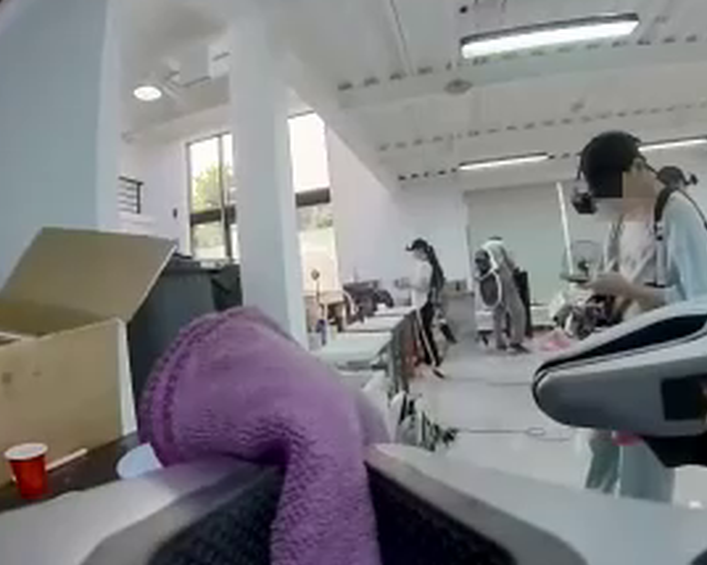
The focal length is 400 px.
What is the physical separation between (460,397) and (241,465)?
3.816 metres

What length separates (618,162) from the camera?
112.0 cm

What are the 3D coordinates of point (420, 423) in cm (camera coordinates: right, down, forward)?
(44.4, 92.3, 254.3)

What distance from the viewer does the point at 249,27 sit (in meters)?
1.828

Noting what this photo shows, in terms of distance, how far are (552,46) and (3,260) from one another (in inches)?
154.62

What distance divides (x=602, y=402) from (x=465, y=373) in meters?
4.356

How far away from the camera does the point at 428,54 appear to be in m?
2.877

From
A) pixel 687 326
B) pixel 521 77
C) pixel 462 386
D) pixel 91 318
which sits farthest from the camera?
pixel 462 386

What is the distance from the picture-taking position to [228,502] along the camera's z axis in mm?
75

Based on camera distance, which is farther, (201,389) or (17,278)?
(17,278)

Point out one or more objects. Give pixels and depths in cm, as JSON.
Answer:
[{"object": "cloth", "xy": [291, 505], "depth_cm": 8.6}]

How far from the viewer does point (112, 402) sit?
0.826 meters

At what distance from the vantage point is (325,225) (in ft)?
14.601

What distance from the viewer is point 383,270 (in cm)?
468.6

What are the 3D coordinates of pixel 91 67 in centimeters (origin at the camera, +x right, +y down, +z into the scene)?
(-86.5, -71.3, 105.2)

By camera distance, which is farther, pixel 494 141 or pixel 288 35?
pixel 494 141

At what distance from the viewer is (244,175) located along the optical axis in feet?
6.062

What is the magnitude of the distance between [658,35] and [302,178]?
3755 mm
